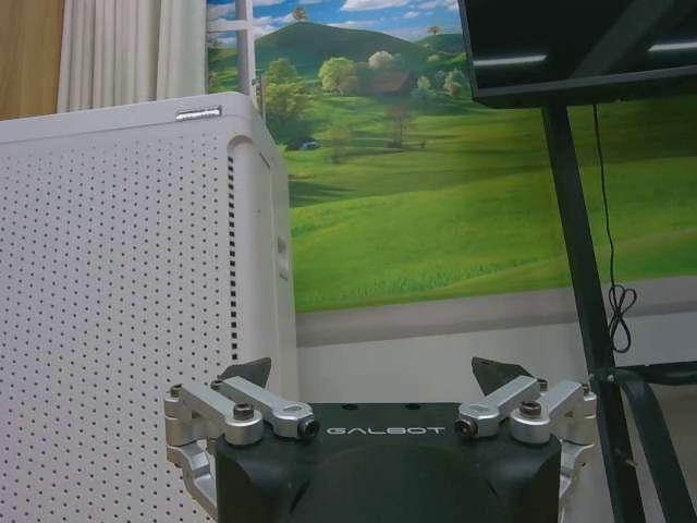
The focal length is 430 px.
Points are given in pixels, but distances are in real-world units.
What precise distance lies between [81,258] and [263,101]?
2.537 feet

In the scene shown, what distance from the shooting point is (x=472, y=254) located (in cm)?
107.7

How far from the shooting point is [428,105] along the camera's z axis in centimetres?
116.2

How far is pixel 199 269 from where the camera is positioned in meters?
0.59

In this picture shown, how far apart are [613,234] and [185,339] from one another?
39.65 inches

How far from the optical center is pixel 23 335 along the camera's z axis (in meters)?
0.59

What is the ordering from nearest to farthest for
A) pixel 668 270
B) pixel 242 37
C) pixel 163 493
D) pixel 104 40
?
pixel 163 493
pixel 668 270
pixel 104 40
pixel 242 37

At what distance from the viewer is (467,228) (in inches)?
42.92

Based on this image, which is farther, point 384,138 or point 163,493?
point 384,138

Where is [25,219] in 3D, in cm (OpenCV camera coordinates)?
(-47.6, -7.2, 62.6)

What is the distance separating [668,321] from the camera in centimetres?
100.1

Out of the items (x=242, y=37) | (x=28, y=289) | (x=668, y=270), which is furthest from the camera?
(x=242, y=37)

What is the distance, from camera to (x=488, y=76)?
34.45 inches

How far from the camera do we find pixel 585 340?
904 millimetres

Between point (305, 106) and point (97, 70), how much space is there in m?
0.55

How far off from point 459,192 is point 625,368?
1.789ft

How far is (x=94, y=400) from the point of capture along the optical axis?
22.41 inches

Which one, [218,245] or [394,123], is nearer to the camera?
[218,245]

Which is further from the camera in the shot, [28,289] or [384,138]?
[384,138]

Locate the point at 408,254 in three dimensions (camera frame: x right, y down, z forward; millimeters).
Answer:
(152, -35, 1094)

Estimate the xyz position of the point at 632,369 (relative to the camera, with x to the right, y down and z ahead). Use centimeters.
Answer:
(55.6, 20.0, 83.6)

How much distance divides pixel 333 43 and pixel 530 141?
2.029 feet

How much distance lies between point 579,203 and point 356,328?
0.58m
